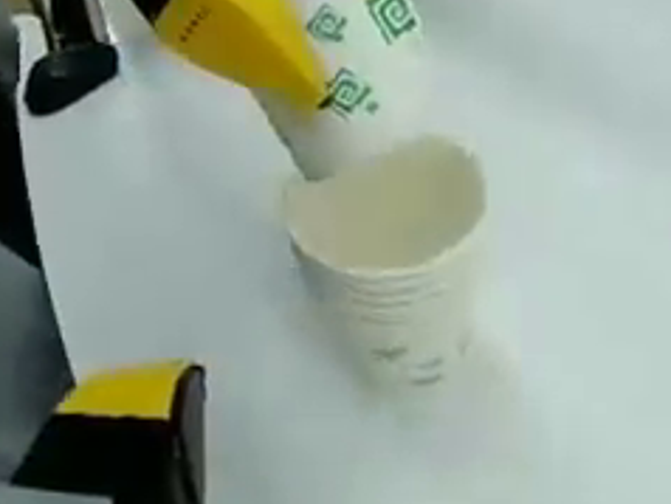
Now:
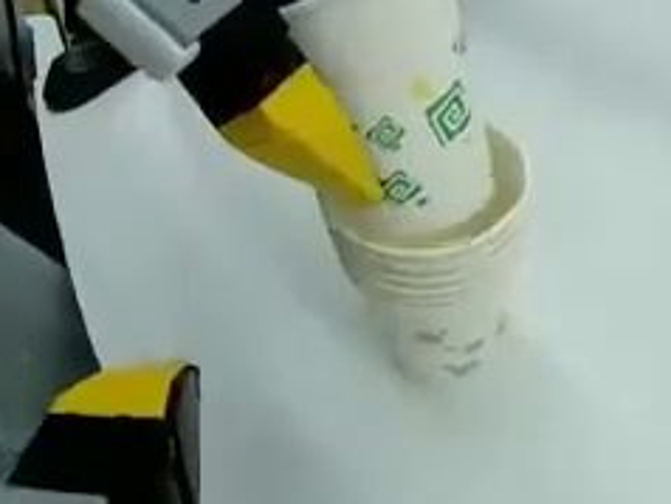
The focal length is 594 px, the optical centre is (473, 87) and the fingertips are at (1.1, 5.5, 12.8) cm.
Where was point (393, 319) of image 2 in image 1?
[357, 336]
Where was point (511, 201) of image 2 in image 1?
[472, 220]
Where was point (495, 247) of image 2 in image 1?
[456, 265]
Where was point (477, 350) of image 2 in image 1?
[440, 366]
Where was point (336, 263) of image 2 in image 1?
[302, 281]
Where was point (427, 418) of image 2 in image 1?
[391, 431]
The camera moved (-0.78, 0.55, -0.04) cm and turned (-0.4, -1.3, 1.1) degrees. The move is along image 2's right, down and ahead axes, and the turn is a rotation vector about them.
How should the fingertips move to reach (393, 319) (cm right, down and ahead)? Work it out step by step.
In image 1: (357, 336)
Lens distortion: too large to triangulate
Estimated depth ≈ 21.3 cm
Right of the camera ≈ -3.0 cm
Down from the camera ≈ 8.9 cm
Offset = (right, down, depth) − fingertips = (-3.0, 8.9, 21.3) − (1.1, 5.5, 12.8) = (-4.1, 3.4, 8.5) cm
Would closing now pinch that exact spot? no
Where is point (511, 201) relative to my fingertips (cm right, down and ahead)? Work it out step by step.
In image 1: (472, 220)
Lens distortion: small
Without the rotation = (472, 220) rotated by (0.4, 1.3, -1.1) degrees = (488, 216)
Shift in x = 488 − 511 = -23 px
Pixels from centre = 488 − 473 = 15 px
Depth = (focal length × move right − pixels from centre × move ahead) / shift = (594 × (-0.78) − 15 × (-0.04)) / (-23) = (-463.32 − (-0.6)) / (-23) = -462.72 / (-23) = 20.1 cm
Right of the camera = (x − centre x) × depth / focal length = (511 − 473) × 20.1 / 594 = 1.3 cm
Down from the camera = (y − centre y) × depth / focal length = (201 − 87) × 20.1 / 594 = 3.9 cm
Offset = (right, down, depth) − fingertips = (1.3, 3.9, 20.1) − (1.1, 5.5, 12.8) = (0.2, -1.6, 7.3) cm
Would closing now pinch that exact spot? no
